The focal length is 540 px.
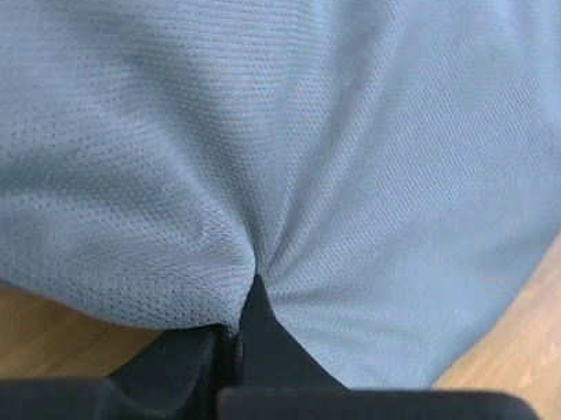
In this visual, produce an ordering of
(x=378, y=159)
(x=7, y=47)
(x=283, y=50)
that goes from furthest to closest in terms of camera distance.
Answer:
(x=378, y=159) > (x=283, y=50) > (x=7, y=47)

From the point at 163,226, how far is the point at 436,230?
104 millimetres

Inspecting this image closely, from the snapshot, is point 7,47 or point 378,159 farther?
point 378,159

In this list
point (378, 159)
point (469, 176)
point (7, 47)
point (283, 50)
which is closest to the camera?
point (7, 47)

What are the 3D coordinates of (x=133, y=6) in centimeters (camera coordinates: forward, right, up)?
(10.4, -2.9, 4.0)

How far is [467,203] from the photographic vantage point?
0.633ft

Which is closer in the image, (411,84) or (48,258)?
(48,258)

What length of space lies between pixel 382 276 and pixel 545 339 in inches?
7.21

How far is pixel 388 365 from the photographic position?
184 mm

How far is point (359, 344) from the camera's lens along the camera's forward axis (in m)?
0.173

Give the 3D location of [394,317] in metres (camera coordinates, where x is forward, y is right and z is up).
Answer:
(0.181, 0.038, -0.036)

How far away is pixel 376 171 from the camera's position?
161 millimetres

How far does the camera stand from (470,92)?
0.184 metres

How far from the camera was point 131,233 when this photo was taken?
0.112m

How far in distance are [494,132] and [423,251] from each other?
2.04 inches

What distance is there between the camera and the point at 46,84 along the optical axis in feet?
0.319

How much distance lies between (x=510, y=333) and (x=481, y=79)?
14.8 centimetres

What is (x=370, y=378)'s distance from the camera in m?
0.180

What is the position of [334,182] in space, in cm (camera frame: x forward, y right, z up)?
(15.1, 1.5, 0.8)

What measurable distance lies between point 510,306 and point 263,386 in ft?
0.746

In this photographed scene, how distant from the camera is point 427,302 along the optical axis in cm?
19.1

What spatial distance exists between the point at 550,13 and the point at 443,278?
11.3 centimetres

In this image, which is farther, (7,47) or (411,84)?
(411,84)
